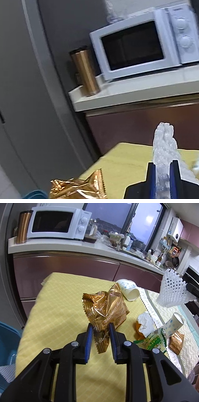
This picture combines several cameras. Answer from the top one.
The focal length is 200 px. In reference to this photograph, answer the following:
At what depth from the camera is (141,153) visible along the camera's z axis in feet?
1.426

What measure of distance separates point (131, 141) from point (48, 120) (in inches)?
13.81

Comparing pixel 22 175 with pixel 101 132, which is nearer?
pixel 101 132

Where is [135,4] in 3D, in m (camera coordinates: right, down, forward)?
(0.176, -0.565, 1.082)

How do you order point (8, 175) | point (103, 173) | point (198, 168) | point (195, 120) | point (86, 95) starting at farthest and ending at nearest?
point (8, 175) → point (86, 95) → point (195, 120) → point (103, 173) → point (198, 168)

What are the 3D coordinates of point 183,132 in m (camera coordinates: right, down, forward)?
(0.285, 0.111, 0.629)

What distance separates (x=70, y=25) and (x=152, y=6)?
0.495 meters

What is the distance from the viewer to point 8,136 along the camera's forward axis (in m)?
1.062

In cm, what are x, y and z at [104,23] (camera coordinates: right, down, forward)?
(1.0, -44.8, 113.7)

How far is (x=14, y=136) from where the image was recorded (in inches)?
40.17

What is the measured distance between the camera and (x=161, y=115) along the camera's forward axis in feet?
2.137

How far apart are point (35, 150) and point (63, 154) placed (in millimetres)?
204

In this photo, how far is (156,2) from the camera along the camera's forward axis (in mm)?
1020

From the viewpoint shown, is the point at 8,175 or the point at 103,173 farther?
the point at 8,175

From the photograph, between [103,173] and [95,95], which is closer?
[103,173]

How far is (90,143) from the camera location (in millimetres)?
891

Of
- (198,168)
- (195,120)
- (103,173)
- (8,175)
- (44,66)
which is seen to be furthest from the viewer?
(8,175)

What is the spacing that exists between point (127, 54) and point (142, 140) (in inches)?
15.00

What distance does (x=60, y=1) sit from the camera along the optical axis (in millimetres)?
828

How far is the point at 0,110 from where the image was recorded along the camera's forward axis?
100.2 cm

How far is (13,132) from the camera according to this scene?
1011 millimetres

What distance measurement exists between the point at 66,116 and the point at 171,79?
43.4 centimetres

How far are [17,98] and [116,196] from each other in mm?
698
